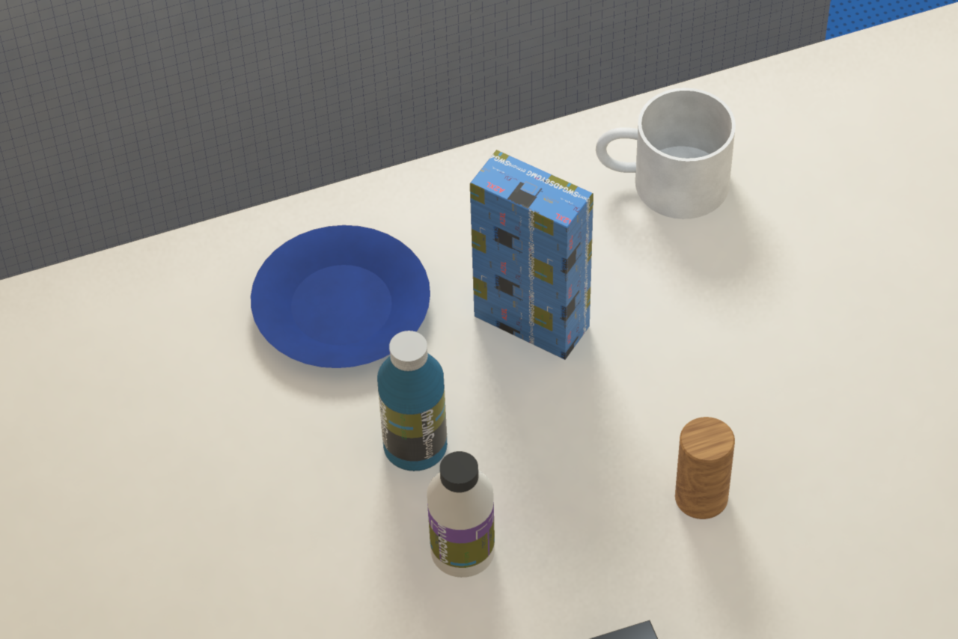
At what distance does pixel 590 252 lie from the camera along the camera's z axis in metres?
2.018

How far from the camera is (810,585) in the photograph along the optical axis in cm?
194.7

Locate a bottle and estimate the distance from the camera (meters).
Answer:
[412, 404], 1.942 meters

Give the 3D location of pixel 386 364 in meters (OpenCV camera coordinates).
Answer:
(-0.074, 0.036, 1.945)

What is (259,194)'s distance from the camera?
8.496ft

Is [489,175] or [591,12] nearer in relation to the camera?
[489,175]

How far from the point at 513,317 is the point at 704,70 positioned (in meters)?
0.709

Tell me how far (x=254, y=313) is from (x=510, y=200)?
0.909 feet

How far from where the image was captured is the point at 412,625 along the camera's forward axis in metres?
1.932

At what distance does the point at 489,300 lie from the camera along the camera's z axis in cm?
208.1

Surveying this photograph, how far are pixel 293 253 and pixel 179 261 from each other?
0.338ft

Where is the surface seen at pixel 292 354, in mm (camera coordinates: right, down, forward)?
(-159, 30, 2072)

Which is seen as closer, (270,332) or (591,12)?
(270,332)

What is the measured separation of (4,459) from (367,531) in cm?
31.6

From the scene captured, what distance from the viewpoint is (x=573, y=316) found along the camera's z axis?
2052 millimetres

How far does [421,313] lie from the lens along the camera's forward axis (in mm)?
2096

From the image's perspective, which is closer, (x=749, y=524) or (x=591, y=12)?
(x=749, y=524)

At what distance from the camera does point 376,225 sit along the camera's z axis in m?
2.178
